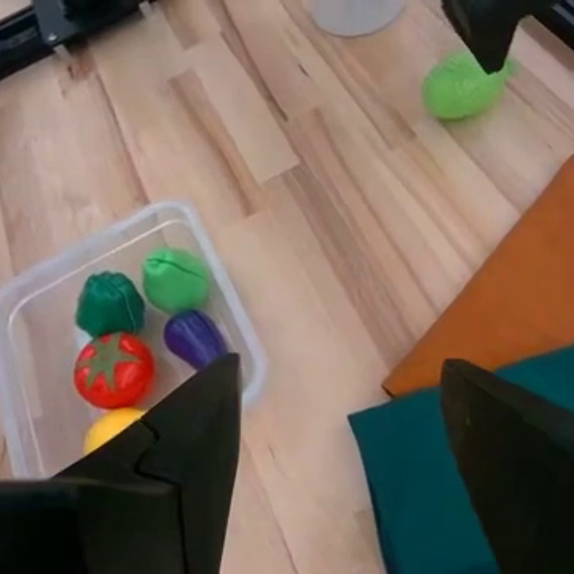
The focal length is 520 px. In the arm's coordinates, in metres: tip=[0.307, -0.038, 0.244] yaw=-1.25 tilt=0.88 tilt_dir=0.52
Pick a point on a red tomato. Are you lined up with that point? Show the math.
Red tomato: at (112, 375)
Going straight down, the gripper lands at: (395, 504)
Error right in the picture ≈ -0.177 m
Error up in the picture ≈ 0.081 m
Picture right, in the arm's axes = (cos(yaw), sin(yaw)) = (cos(-1.25), sin(-1.25)) = (0.315, -0.949)
Picture up, in the arm's axes = (-sin(yaw), cos(yaw)) = (0.949, 0.315)
Move = error right × picture right + error up × picture up = -0.177 × (0.315, -0.949) + 0.081 × (0.949, 0.315) = (0.021, 0.193) m
Goal = tip + move = (0.307, -0.038) + (0.021, 0.193) = (0.328, 0.155) m
Distance to move = √(0.021² + 0.193²) = 0.194 m
Lined up (within 0.02 m)? 0.194 ≥ 0.02, so no
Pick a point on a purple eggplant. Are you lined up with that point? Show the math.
Purple eggplant: at (193, 340)
Going straight down, the gripper lands at: (395, 504)
Error right in the picture ≈ -0.127 m
Error up in the picture ≈ 0.107 m
Picture right, in the arm's axes = (cos(yaw), sin(yaw)) = (cos(-1.25), sin(-1.25)) = (0.315, -0.949)
Picture up, in the arm's axes = (-sin(yaw), cos(yaw)) = (0.949, 0.315)
Move = error right × picture right + error up × picture up = -0.127 × (0.315, -0.949) + 0.107 × (0.949, 0.315) = (0.062, 0.154) m
Goal = tip + move = (0.307, -0.038) + (0.062, 0.154) = (0.369, 0.116) m
Distance to move = √(0.062² + 0.154²) = 0.166 m
Lined up (within 0.02 m)? 0.166 ≥ 0.02, so no
